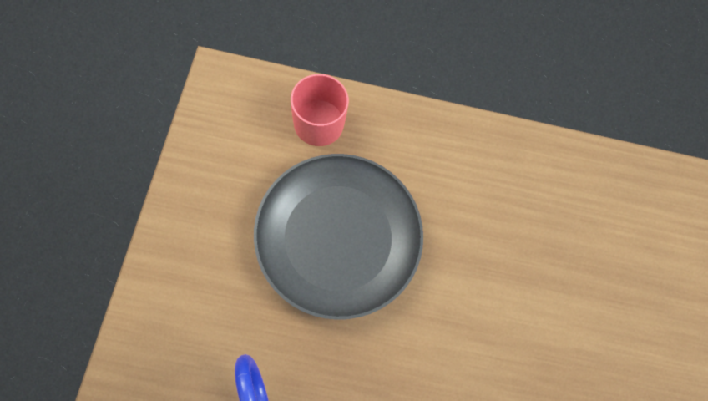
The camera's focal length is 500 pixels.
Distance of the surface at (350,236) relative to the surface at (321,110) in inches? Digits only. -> 4.9
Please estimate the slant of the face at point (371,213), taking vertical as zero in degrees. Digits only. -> 90
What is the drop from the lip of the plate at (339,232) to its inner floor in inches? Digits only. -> 0.7
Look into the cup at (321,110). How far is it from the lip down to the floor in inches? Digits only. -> 1.7
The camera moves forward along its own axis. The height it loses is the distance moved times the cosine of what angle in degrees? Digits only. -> 18
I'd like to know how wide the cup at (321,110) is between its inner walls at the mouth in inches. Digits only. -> 1.8
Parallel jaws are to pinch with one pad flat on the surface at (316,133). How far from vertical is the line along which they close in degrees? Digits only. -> 89
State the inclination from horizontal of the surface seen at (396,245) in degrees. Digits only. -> 24
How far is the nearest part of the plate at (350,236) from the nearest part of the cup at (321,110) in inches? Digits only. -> 0.6
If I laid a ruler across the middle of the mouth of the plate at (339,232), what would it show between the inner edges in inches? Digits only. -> 5.5
